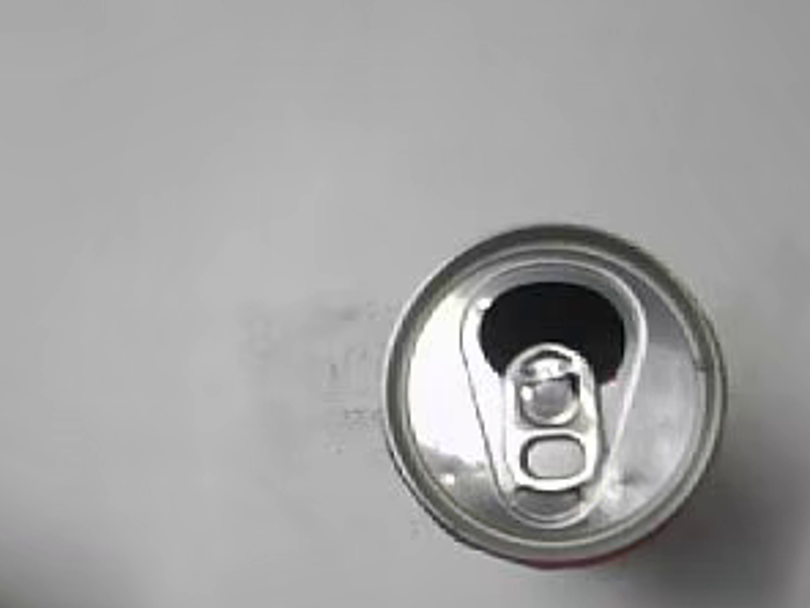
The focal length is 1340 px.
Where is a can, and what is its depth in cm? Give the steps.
Position in the image: (554, 360)
Edges: (433, 275), (672, 516)
Apparent size = √((672 - 433)² + (516 - 275)²) = 339 px
True size ≈ 5.5 cm
Depth = focal length × true size / apparent size = 1340 × 5.5 / 339 = 21.7 cm
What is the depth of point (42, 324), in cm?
37.3
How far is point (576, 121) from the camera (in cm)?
35.9
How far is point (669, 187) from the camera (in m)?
0.354
